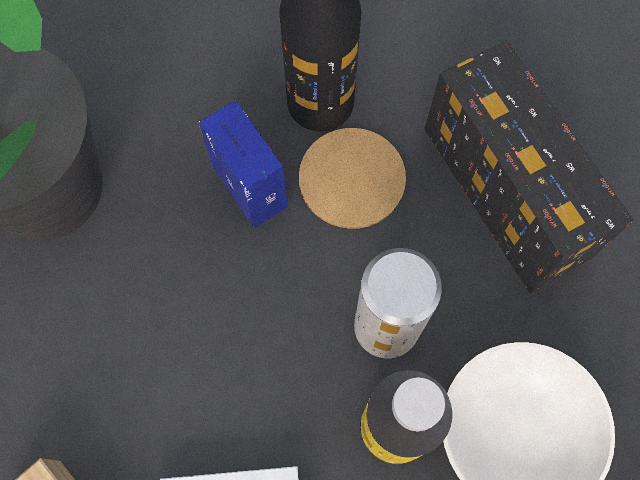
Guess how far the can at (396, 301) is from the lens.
52.5 cm
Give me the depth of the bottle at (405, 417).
47.0 cm
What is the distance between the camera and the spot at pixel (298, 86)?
64.6 cm
